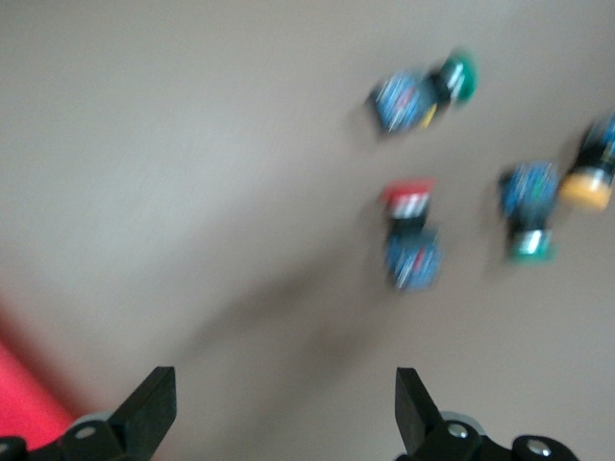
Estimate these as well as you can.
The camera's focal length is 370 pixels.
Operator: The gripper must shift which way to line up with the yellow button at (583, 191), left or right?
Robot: Should be right.
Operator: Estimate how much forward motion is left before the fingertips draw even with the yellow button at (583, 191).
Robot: 0.167 metres along the approach axis.
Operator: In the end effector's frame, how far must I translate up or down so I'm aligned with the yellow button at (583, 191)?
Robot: The gripper should go 0.086 metres up.
